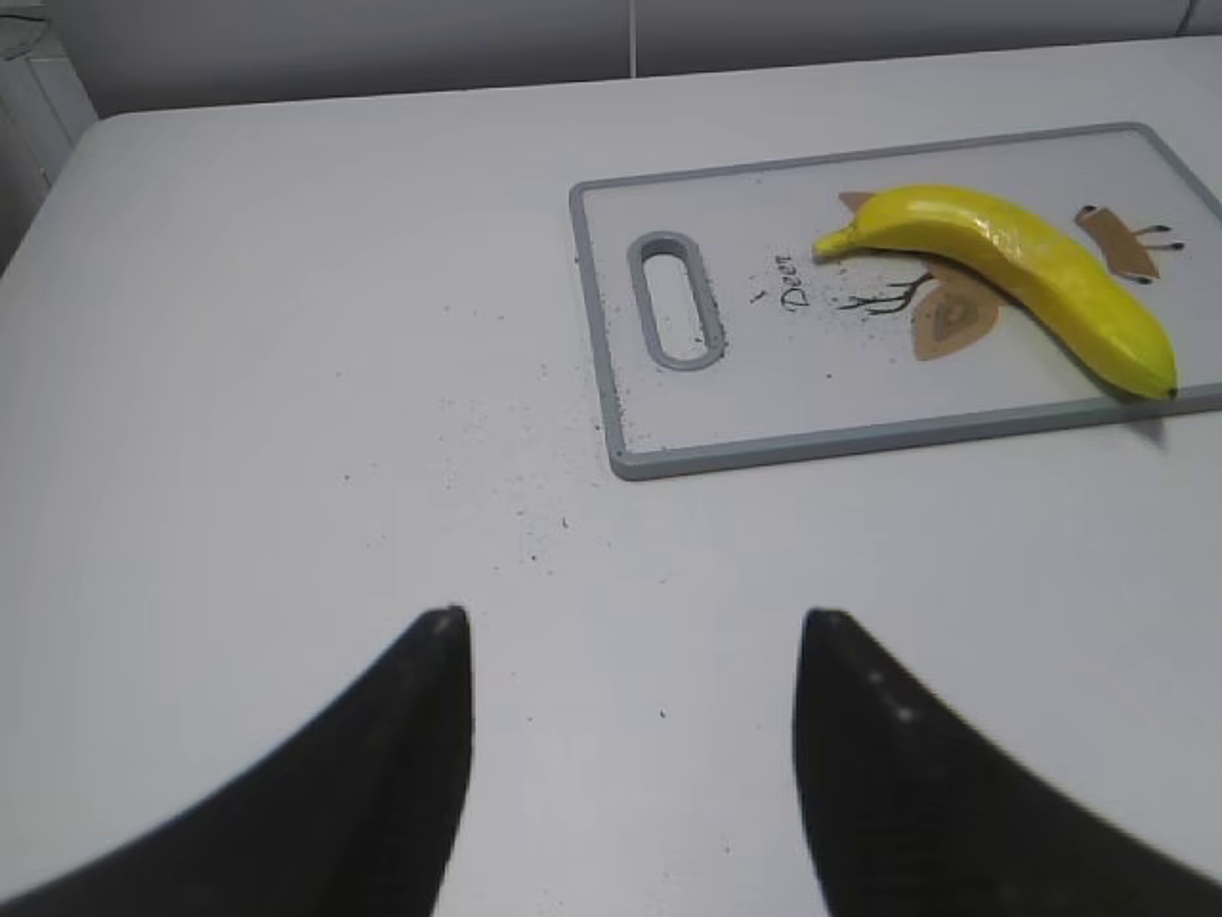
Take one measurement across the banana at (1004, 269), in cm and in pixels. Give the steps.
True size ≈ 16.5 cm
Edges: (861, 207), (1169, 340)
Apparent size = sqrt((1169 - 861)^2 + (340 - 207)^2) = 335 px
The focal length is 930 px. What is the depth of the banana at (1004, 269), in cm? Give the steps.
Depth = focal length * true size / apparent size = 930 * 16.5 / 335 = 45.8 cm
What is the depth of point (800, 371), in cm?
46.4
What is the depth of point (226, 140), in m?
0.627
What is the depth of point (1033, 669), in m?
0.365
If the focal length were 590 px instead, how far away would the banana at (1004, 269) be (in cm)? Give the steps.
Depth = focal length * true size / apparent size = 590 * 16.5 / 335 = 29.1 cm
